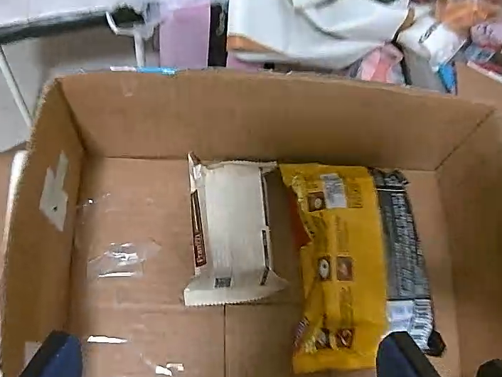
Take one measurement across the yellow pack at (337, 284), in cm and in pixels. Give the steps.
Real size ≈ 15.4 cm
Endpoints: (330, 166), (343, 369)
Apparent size = sqrt((343 - 330)^2 + (369 - 166)^2) = 203 px
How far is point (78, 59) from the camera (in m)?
1.239
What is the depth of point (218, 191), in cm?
32.1
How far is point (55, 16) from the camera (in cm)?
77.5
